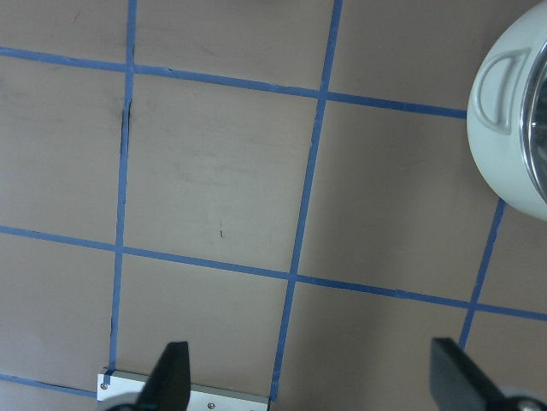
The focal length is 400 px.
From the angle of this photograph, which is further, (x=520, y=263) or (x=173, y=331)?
(x=173, y=331)

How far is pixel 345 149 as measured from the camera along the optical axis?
19.05 inches

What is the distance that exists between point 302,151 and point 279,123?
0.148 feet

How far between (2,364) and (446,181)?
68.5cm

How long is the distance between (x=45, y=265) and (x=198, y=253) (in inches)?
8.66

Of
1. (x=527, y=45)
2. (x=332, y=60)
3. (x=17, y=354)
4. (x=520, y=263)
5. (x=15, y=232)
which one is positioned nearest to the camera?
(x=527, y=45)

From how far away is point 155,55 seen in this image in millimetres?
476

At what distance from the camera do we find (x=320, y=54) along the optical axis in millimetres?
462

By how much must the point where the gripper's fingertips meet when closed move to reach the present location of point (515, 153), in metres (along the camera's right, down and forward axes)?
(0.207, -0.105, 0.202)

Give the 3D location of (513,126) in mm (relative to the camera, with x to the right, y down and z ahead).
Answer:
(215, -71, 359)

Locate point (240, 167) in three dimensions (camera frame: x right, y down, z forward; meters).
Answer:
(-0.046, -0.047, 0.498)

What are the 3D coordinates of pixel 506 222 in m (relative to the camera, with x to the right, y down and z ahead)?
(0.283, 0.022, 0.488)

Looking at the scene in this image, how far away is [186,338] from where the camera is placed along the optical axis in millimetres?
559

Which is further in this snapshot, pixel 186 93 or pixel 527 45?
pixel 186 93

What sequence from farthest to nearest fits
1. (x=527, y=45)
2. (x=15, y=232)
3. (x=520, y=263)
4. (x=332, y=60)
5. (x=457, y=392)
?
1. (x=15, y=232)
2. (x=520, y=263)
3. (x=332, y=60)
4. (x=527, y=45)
5. (x=457, y=392)

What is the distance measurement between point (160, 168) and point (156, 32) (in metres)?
0.162

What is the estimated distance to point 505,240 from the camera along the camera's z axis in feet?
1.621

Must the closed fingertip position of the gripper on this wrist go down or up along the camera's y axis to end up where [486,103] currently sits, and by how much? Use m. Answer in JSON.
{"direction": "up", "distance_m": 0.157}

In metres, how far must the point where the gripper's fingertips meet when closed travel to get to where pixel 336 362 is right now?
0.427

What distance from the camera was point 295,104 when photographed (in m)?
0.477

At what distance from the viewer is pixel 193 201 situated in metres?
0.513

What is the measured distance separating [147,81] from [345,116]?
0.804ft

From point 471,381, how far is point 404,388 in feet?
1.626

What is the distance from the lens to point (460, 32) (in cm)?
44.6

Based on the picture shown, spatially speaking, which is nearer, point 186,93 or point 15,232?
point 186,93

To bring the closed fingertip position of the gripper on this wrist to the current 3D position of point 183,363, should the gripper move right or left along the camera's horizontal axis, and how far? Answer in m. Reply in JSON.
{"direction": "left", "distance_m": 0.044}

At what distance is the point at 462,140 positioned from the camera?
0.471m
